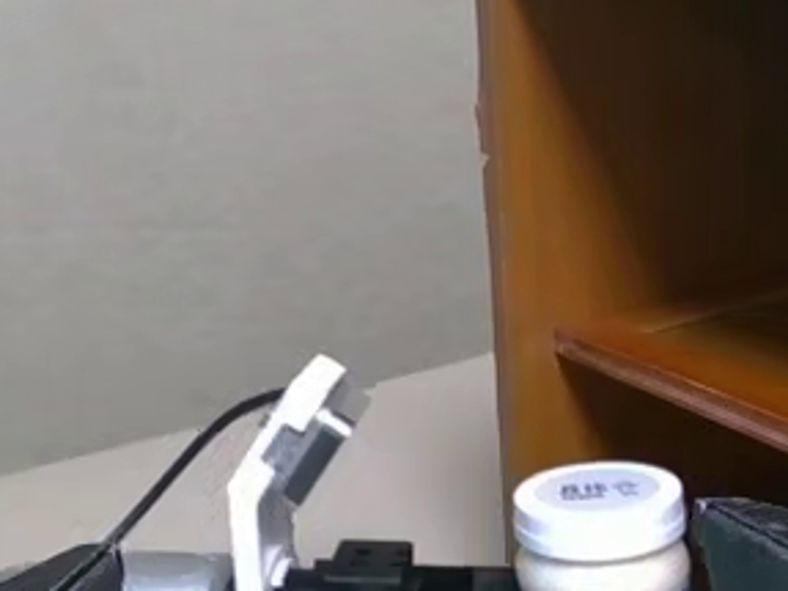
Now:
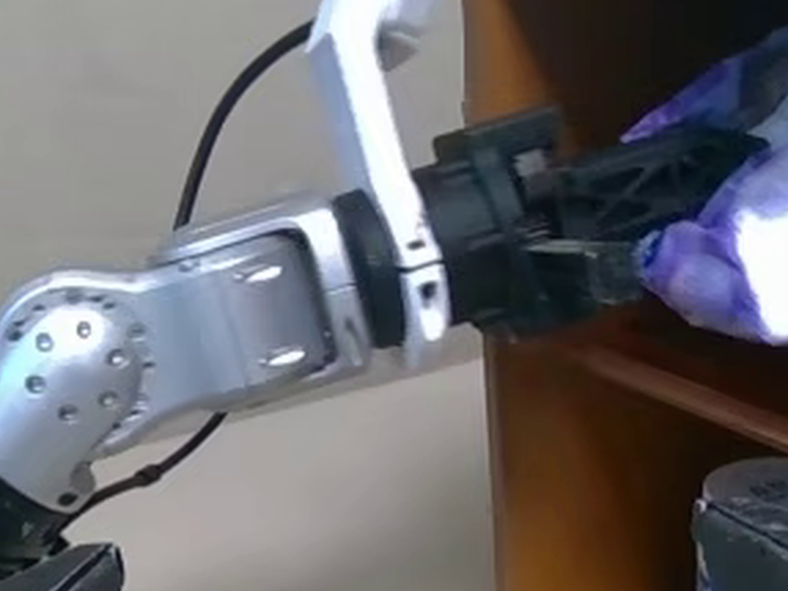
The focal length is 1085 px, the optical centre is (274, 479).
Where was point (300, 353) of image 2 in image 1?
moved
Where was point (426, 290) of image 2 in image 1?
moved
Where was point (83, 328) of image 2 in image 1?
moved
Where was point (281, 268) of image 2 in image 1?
moved
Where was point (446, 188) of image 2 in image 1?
moved
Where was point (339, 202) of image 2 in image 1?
moved
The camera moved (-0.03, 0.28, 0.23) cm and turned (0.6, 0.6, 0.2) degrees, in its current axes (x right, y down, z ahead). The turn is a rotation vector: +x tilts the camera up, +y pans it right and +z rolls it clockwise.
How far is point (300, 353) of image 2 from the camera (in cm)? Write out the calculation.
Same point in image 1: it moved, so can't triangulate
Depth by eye: about 29.4 cm
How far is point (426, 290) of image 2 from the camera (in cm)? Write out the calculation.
Same point in image 1: it moved, so can't triangulate
Depth by eye: about 28.3 cm
